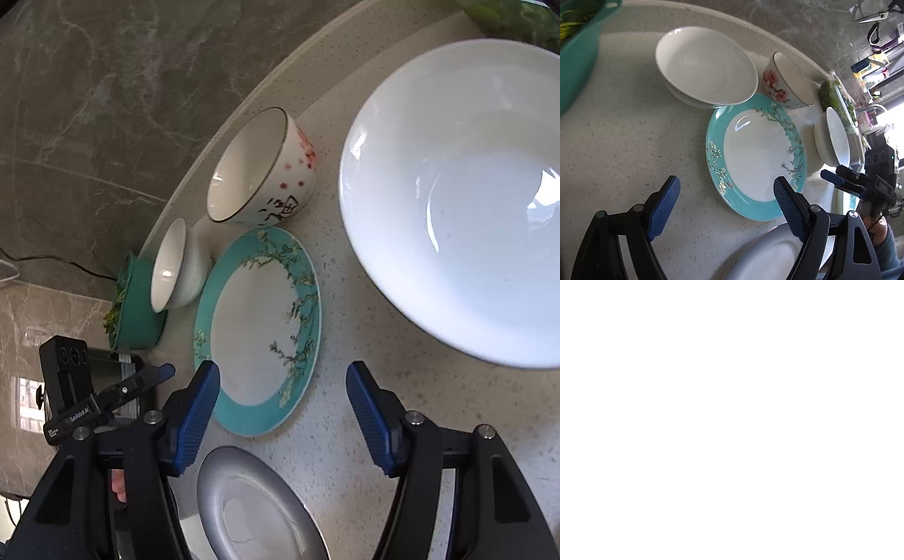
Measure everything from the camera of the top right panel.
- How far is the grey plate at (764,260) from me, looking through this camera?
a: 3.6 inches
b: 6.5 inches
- b
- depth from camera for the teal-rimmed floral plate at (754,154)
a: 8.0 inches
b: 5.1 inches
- a
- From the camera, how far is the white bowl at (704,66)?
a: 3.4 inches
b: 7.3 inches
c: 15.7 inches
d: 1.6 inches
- b
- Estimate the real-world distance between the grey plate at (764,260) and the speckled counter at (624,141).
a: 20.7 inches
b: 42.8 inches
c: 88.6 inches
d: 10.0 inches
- d
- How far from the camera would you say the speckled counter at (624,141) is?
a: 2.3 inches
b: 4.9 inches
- b
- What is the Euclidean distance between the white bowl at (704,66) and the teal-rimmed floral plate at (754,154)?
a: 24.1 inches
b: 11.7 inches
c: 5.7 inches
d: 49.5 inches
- c
